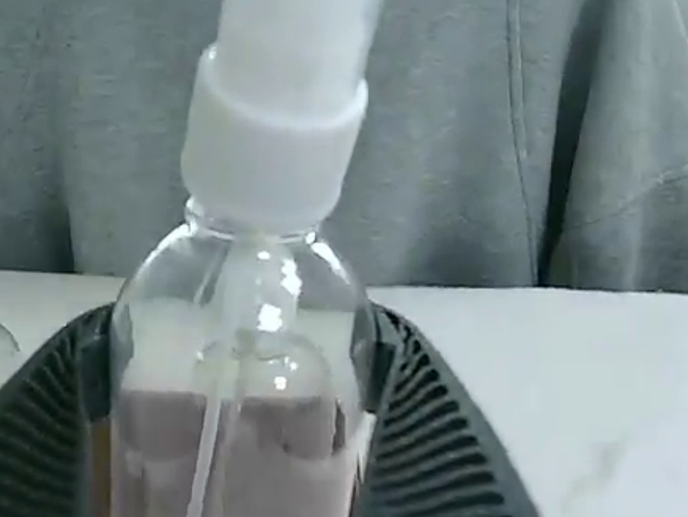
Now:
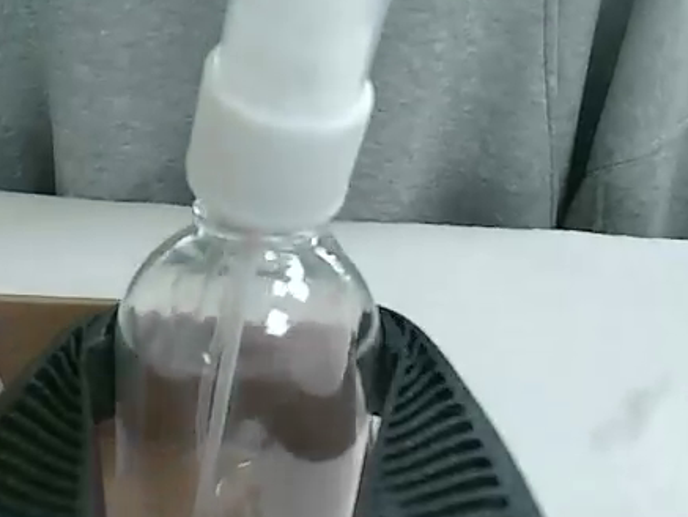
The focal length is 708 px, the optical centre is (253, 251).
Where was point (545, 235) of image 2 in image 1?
[525, 293]
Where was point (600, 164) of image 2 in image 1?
[571, 225]
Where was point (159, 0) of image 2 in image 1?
[162, 98]
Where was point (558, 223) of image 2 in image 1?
[538, 280]
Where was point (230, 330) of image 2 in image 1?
moved
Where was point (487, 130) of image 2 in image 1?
[465, 199]
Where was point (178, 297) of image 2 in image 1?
moved
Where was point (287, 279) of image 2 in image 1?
moved
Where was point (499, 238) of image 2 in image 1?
[484, 296]
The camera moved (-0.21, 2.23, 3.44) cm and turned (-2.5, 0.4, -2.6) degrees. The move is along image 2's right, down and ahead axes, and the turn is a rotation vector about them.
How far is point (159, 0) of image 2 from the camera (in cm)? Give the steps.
Same point in image 1: (162, 98)
Lens distortion: small
Without the rotation = (162, 98) rotated by (2.5, -0.4, 2.6) degrees = (164, 61)
Shift in y = 61 - 0 = 61 px
Pixels from centre = 61 - 251 = -190 px
Depth = (focal length · move down - pixels from centre · move ahead) / shift = (708 · 2.23 - (-190) · 3.44) / 61 = (1578.84 - (-653.6)) / 61 = 2232.44 / 61 = 36.6 cm
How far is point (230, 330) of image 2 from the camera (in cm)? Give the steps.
Same point in image 1: it moved, so can't triangulate
Estimated depth ≈ 11.5 cm
